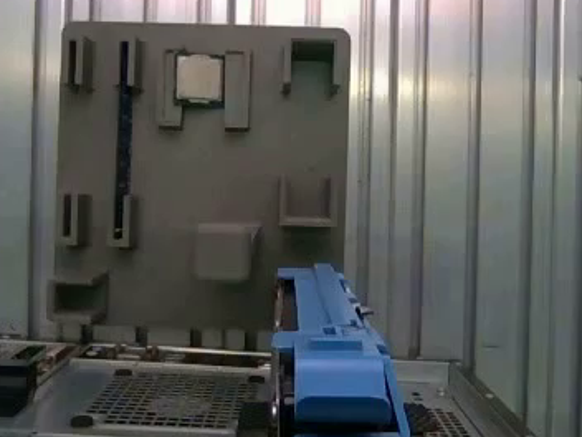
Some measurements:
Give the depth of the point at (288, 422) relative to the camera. 13.4 centimetres
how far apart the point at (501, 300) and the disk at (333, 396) 39.0 centimetres
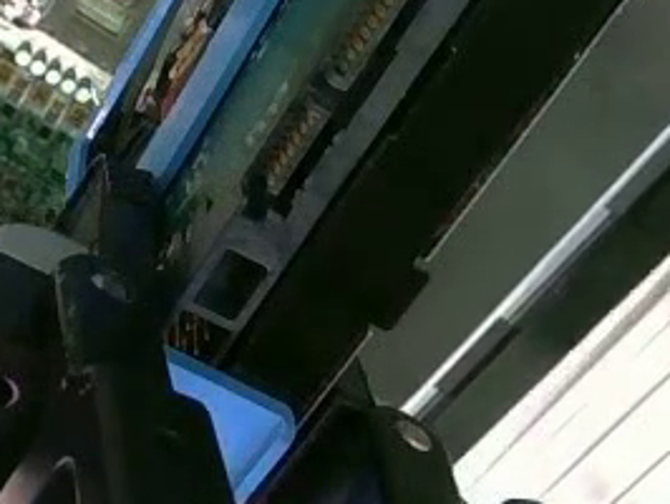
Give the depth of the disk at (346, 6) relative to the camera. 11.6 centimetres
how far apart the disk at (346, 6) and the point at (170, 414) 5.2 centimetres
